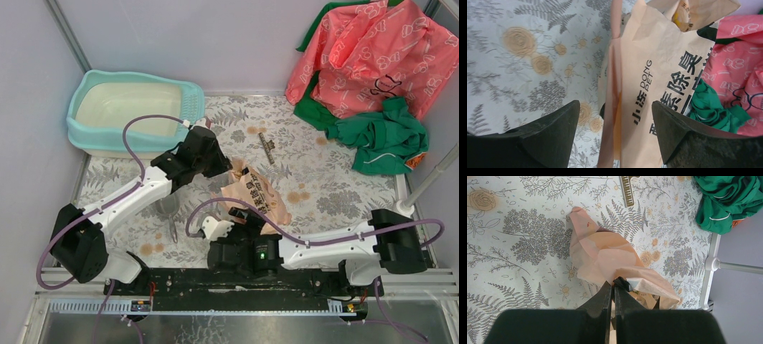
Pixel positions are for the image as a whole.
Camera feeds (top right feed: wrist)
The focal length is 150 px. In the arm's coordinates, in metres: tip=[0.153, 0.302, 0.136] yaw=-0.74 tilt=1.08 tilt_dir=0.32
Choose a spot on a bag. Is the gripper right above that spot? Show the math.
Bag: pixel (648, 73)
Spot straight below the gripper: (615, 104)
Gap right in the image ≈ 0.029 m
Gap up in the image ≈ 0.031 m
Image right, in the arm's axes = (cos(yaw), sin(yaw)) = (cos(-0.74), sin(-0.74)) = (0.738, -0.674)
Image up, in the arm's axes = (-sin(yaw), cos(yaw)) = (0.674, 0.738)
Move = gap right × image right + gap up × image up = 0.029 × (0.738, -0.674) + 0.031 × (0.674, 0.738) = (0.042, 0.003) m
New position = tip + move = (0.153, 0.302) + (0.042, 0.003) = (0.195, 0.305) m
Length of the move = √(0.042² + 0.003²) = 0.042 m
Lined up (within 0.02 m)? 0.042 ≥ 0.02, so no
